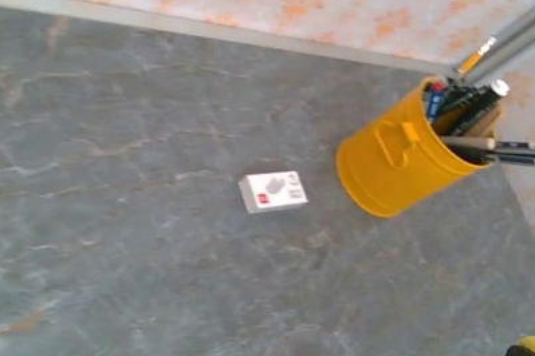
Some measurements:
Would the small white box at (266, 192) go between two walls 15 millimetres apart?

Nope

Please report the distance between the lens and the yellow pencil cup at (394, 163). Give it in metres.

0.461 metres

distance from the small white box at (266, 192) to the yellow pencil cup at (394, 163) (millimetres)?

117 millimetres

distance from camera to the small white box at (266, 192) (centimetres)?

44.5 centimetres

